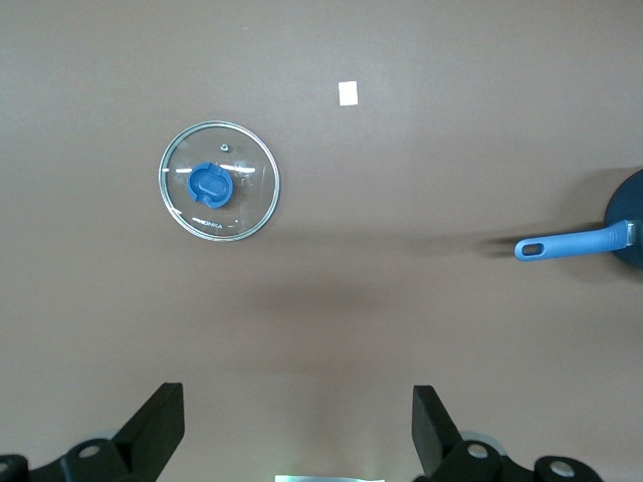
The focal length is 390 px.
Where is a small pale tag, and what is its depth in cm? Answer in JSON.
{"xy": [349, 92], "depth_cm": 53.0}
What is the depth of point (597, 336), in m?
0.614
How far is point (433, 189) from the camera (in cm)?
56.1
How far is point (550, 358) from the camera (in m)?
0.625
